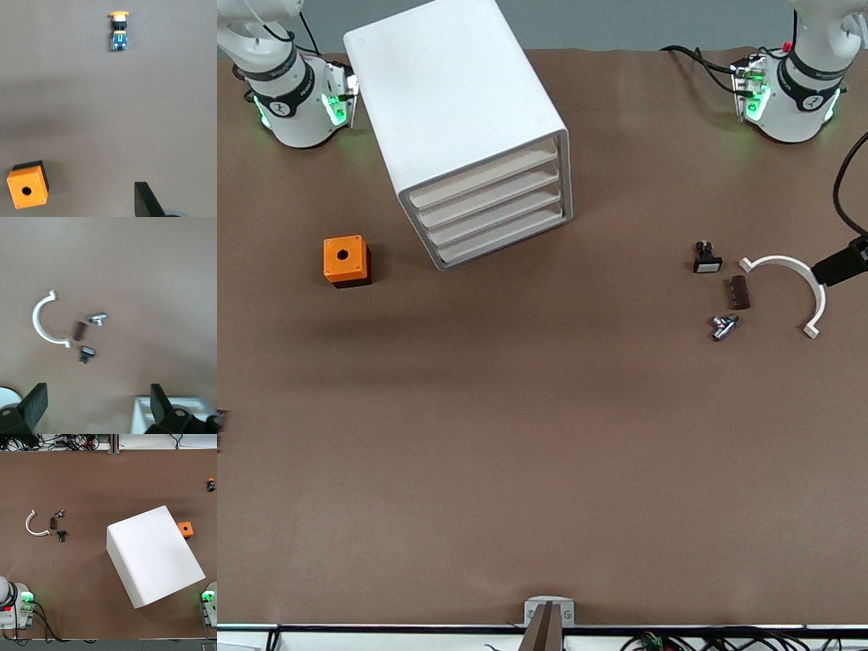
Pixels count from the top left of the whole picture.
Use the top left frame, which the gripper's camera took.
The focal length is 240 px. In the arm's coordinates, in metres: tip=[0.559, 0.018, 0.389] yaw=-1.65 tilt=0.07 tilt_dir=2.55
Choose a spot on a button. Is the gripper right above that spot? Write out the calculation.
Button: at (119, 32)
Going straight down, the gripper lands at: (78, 94)
Offset right in the picture ≈ 0.085 m
Offset up in the picture ≈ 0.132 m
Picture right, in the arm's axes = (cos(yaw), sin(yaw)) = (cos(-1.65), sin(-1.65)) = (-0.079, -0.997)
Picture up, in the arm's axes = (-sin(yaw), cos(yaw)) = (0.997, -0.079)
Move = offset right · picture right + offset up · picture up = 0.085 · (-0.079, -0.997) + 0.132 · (0.997, -0.079) = (0.125, -0.095) m
New position = tip + move = (0.559, 0.018) + (0.125, -0.095) = (0.684, -0.077) m
Distance to move = √(0.125² + (-0.095)²) = 0.157 m
Lined up (within 0.02 m)? 0.157 ≥ 0.02, so no
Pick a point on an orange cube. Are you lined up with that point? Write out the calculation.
Orange cube: at (27, 185)
Going straight down, the gripper lands at: (78, 94)
Offset right in the picture ≈ -0.111 m
Offset up in the picture ≈ -0.190 m
Picture right, in the arm's axes = (cos(yaw), sin(yaw)) = (cos(-1.65), sin(-1.65)) = (-0.079, -0.997)
Picture up, in the arm's axes = (-sin(yaw), cos(yaw)) = (0.997, -0.079)
Move = offset right · picture right + offset up · picture up = -0.111 · (-0.079, -0.997) + (-0.190) · (0.997, -0.079) = (-0.181, 0.126) m
New position = tip + move = (0.559, 0.018) + (-0.181, 0.126) = (0.378, 0.144) m
Distance to move = √((-0.181)² + 0.126²) = 0.221 m
Lined up (within 0.02 m)? 0.221 ≥ 0.02, so no
